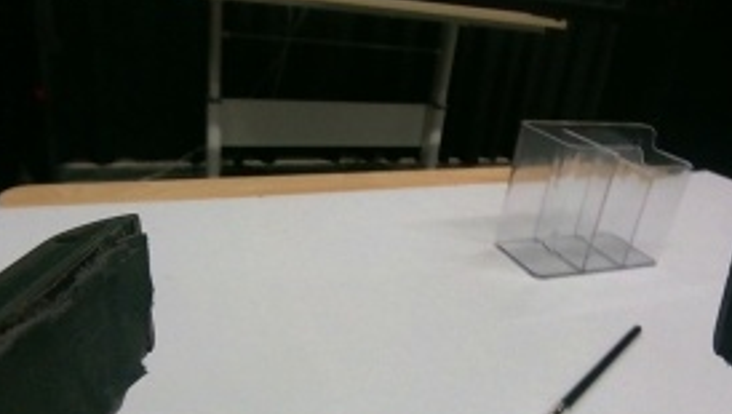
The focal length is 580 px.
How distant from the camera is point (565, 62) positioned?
103.60 inches

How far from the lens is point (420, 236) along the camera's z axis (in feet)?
1.509

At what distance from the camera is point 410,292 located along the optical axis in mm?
379

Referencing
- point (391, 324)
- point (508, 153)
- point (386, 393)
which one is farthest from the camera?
point (508, 153)

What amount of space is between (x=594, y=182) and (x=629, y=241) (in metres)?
0.074

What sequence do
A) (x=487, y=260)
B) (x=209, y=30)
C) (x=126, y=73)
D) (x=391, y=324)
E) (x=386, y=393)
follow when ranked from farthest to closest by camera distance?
(x=126, y=73), (x=209, y=30), (x=487, y=260), (x=391, y=324), (x=386, y=393)

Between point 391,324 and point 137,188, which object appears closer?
point 391,324

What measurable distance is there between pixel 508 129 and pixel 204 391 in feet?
8.407

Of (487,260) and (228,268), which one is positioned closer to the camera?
(228,268)

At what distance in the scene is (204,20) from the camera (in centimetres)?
196.1

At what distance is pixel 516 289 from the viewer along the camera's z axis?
1.307 ft

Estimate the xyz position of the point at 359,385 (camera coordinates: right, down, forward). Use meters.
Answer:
(-0.003, 0.090, 0.288)

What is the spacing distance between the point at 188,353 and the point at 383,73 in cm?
204.8

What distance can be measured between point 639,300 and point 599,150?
11.3cm

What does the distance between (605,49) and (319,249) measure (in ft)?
8.635

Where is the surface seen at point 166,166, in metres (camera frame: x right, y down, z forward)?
(-0.705, -0.141, 2.079)

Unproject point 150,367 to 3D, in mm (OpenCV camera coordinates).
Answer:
(-105, 78, 283)

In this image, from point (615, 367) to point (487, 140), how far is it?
2412mm

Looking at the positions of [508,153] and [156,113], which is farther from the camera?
[508,153]

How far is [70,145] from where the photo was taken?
75.15 inches

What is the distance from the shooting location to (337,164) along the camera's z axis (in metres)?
2.424

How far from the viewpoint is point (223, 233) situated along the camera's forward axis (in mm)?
424

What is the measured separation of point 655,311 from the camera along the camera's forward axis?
0.392 m
